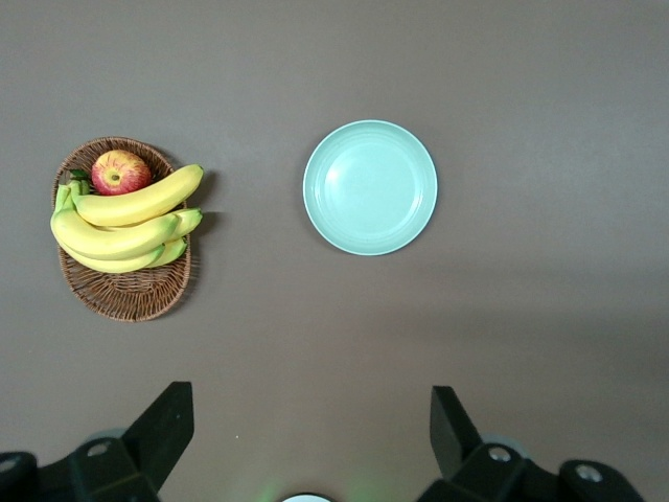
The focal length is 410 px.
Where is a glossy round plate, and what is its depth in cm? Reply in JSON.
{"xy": [370, 175], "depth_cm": 62.1}
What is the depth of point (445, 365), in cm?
66.3
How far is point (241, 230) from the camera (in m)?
0.638
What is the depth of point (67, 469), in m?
0.100
